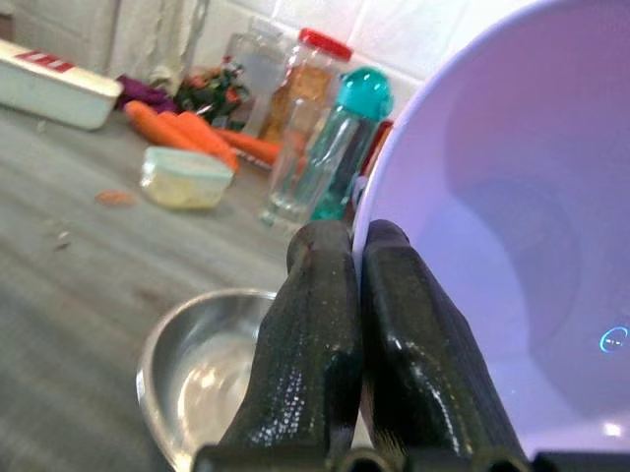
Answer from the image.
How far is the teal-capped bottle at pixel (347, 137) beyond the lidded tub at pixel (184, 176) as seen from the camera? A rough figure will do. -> 0.06 meters
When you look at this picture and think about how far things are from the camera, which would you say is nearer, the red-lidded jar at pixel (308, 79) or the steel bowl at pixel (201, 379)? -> The steel bowl
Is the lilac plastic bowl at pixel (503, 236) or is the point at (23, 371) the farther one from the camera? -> The point at (23, 371)
